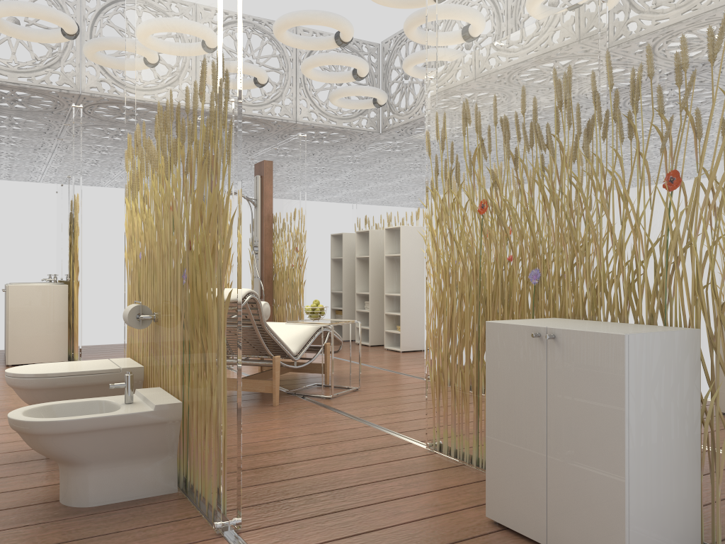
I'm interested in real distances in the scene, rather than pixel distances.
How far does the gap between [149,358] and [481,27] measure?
2238 millimetres

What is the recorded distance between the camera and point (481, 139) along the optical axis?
2.86 metres

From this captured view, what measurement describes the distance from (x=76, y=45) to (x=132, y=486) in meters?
5.59

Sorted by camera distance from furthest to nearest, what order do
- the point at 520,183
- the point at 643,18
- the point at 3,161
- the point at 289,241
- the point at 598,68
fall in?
the point at 3,161, the point at 289,241, the point at 520,183, the point at 598,68, the point at 643,18

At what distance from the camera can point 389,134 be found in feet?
27.8

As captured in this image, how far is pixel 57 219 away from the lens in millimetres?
7493

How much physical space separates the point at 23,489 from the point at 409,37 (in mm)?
4556

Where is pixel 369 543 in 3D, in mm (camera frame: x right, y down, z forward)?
(25, 905, 2093)

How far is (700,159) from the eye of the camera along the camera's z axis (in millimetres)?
1971

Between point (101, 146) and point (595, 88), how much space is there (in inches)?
335

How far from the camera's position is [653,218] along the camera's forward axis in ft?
6.92

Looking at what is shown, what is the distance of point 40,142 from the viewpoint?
352 inches

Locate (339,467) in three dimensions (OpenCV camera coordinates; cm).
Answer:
(-11, 91, 293)

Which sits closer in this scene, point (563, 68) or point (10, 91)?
point (563, 68)

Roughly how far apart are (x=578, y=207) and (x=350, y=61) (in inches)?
173

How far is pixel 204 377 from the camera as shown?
2.28 m

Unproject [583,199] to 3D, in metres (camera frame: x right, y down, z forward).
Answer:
(0.83, -0.27, 2.36)

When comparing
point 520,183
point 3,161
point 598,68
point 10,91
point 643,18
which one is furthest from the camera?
point 3,161

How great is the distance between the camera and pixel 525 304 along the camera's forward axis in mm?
2617

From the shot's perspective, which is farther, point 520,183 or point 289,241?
point 289,241

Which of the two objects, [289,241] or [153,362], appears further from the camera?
[289,241]

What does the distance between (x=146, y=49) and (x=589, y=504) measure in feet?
9.42

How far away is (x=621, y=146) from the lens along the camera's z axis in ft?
7.28
